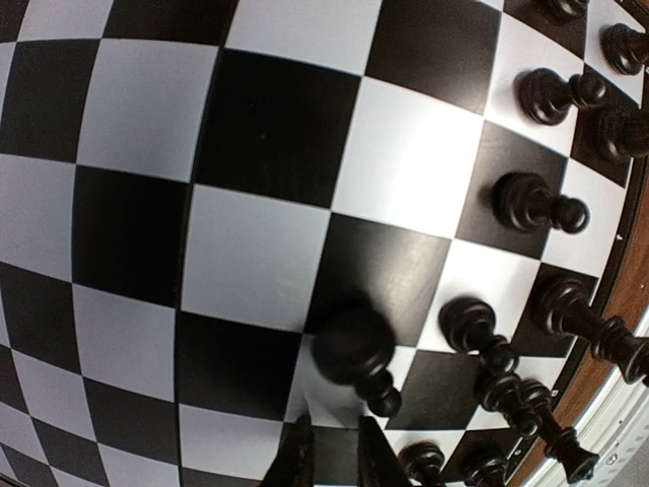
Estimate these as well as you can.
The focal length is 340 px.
<question>How far is it, along the gripper's heading, from the fingertips to the board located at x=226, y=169?</question>
<answer>~0.9 centimeters</answer>
<question>So is the board left of the fingers, or right of them?</question>
<answer>left</answer>
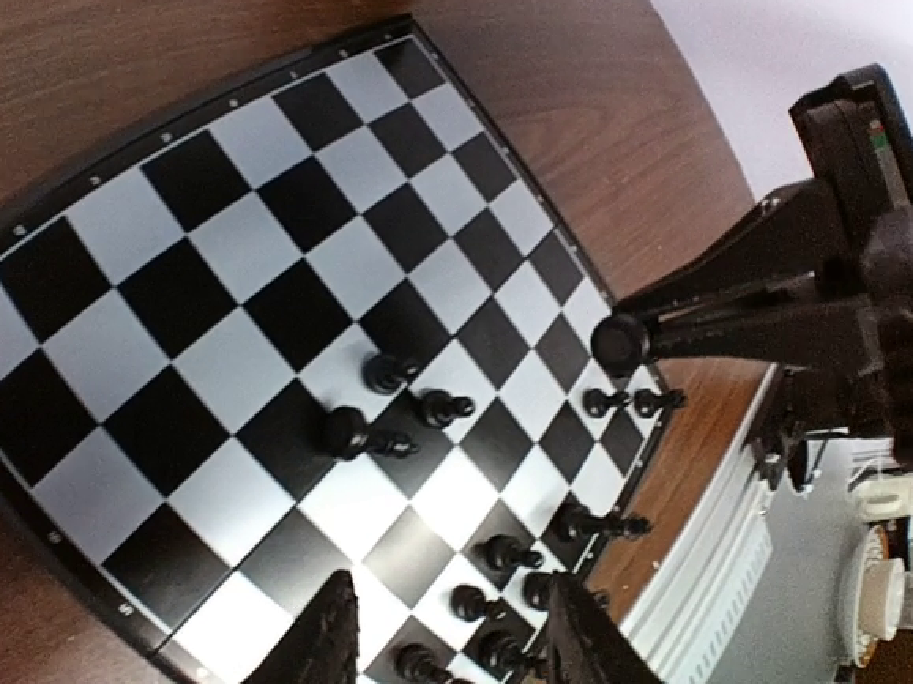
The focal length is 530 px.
<question>How far is it, along the gripper's heading, from the fingertips to the board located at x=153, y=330?</question>
<answer>~7.7 centimeters</answer>
<question>So is the board left of the fingers, or right of them?</question>
<answer>left</answer>
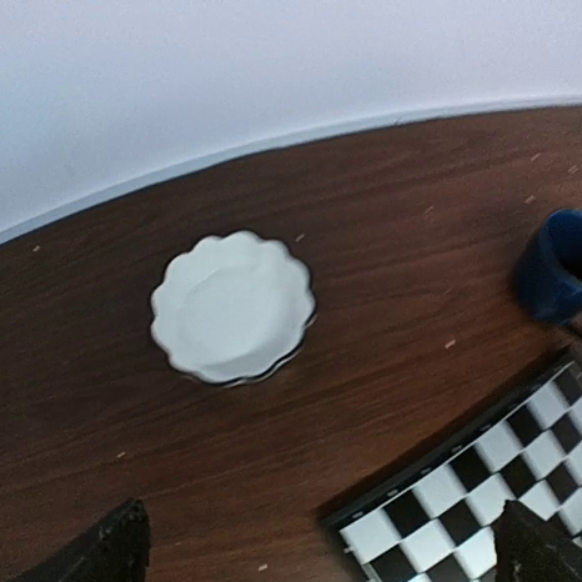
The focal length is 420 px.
<question>How far is it, along the gripper's heading, from the fingertips to the dark blue mug?</question>
<answer>~30.3 centimeters</answer>
<question>So is the white scalloped bowl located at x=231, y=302 left of the fingers, or right of them?</question>
<answer>left</answer>
